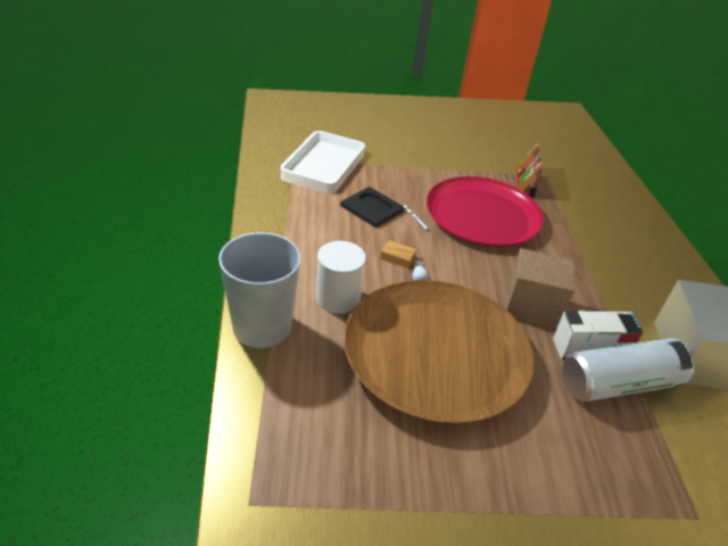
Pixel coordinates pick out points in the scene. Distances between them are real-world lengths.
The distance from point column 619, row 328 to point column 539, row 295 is 9.5 cm.
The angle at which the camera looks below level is 41°.
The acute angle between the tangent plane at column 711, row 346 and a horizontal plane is 88°.
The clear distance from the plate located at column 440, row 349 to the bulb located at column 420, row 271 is 1.4 cm.
